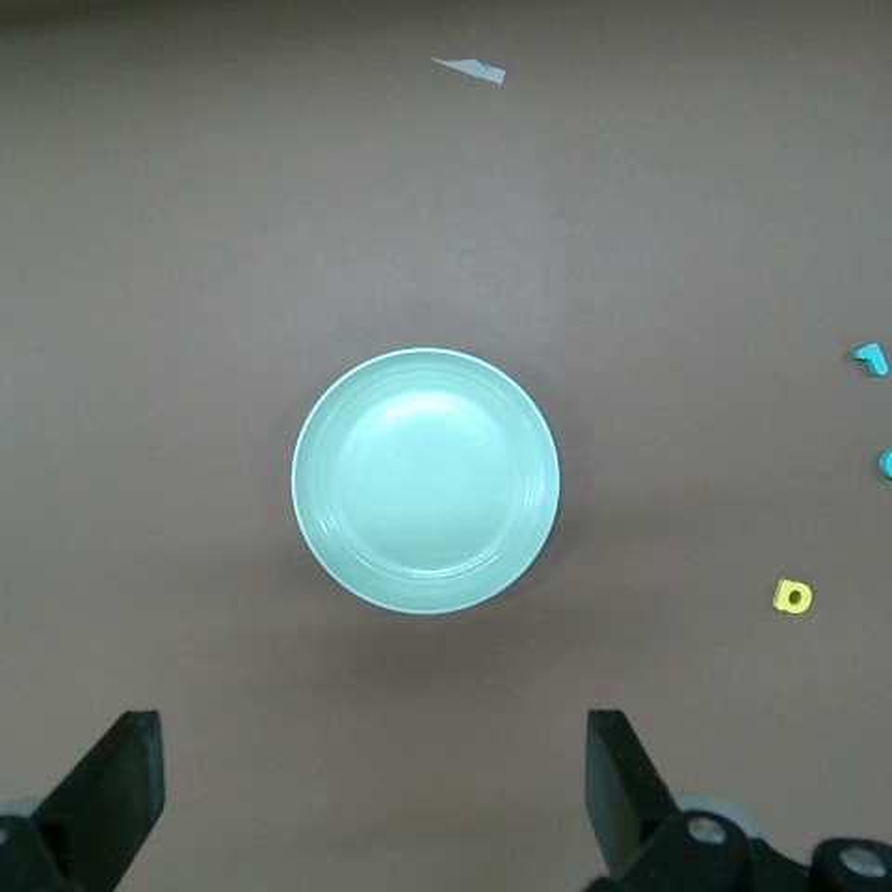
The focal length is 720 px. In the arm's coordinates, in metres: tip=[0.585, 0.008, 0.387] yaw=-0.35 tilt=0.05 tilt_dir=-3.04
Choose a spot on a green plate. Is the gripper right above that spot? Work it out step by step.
Green plate: pixel (426, 472)
Where the gripper would land: (431, 480)
Offset right in the image: about -0.003 m
Offset up in the image: about 0.006 m
Image right, in the arm's axes = (cos(yaw), sin(yaw)) = (cos(-0.35), sin(-0.35)) = (0.939, -0.343)
Image up, in the arm's axes = (-sin(yaw), cos(yaw)) = (0.343, 0.939)
Move = offset right * image right + offset up * image up = -0.003 * (0.939, -0.343) + 0.006 * (0.343, 0.939) = (-0.001, 0.007) m
Target = tip + move = (0.585, 0.008) + (-0.001, 0.007) = (0.584, 0.015) m
Length of the move = sqrt((-0.001)^2 + 0.007^2) = 0.007 m
Lined up (within 0.02 m)? 0.007 < 0.02, so yes
